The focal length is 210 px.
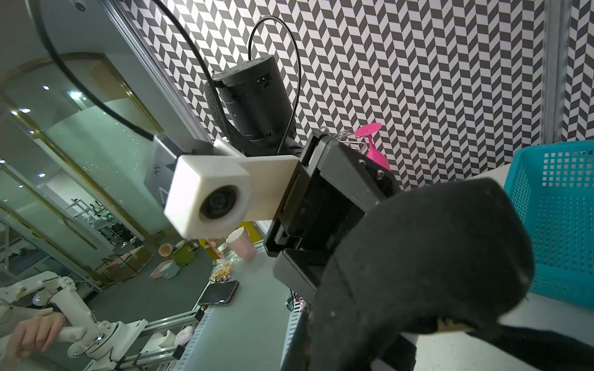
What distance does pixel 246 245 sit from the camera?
2.707ft

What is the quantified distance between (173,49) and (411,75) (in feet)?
2.14

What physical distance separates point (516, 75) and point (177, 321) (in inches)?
48.35

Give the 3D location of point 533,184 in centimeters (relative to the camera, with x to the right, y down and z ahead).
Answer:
(55.0, -1.6, 50.0)

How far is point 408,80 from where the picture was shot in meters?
0.56

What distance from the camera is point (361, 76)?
569 mm

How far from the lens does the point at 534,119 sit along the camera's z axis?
59.1 cm

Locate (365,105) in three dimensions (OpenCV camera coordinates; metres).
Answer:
(0.178, -0.234, 0.608)

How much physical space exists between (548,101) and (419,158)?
1.085 feet

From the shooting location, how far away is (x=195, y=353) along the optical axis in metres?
0.59

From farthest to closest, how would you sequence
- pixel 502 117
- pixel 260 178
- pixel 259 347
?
1. pixel 502 117
2. pixel 259 347
3. pixel 260 178

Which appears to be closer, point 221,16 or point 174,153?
point 174,153

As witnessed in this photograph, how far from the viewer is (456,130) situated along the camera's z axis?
0.62 meters

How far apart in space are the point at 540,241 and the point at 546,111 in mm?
378

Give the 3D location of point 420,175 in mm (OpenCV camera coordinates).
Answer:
(390, -48, 701)

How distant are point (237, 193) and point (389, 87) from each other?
610 mm

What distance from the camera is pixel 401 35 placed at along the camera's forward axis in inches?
20.40

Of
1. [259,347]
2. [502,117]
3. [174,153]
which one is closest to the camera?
[174,153]

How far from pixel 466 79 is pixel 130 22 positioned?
0.90m

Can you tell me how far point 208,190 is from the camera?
87 millimetres

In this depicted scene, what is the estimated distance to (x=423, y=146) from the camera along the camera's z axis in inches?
25.80

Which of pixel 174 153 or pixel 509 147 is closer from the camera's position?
pixel 174 153

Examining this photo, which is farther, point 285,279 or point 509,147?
point 509,147
